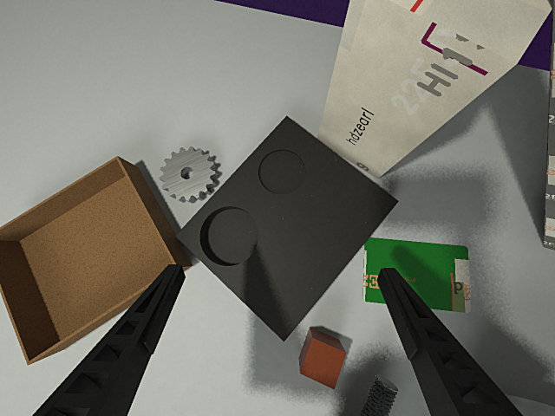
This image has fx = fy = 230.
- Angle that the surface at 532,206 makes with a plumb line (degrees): 90
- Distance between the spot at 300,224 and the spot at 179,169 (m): 0.120
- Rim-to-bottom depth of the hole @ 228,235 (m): 0.013
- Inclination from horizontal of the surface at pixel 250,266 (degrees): 0
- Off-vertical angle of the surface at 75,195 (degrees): 0
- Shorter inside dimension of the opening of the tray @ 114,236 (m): 0.108
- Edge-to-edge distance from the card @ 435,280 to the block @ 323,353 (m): 0.038
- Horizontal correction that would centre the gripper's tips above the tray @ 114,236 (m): 0.168
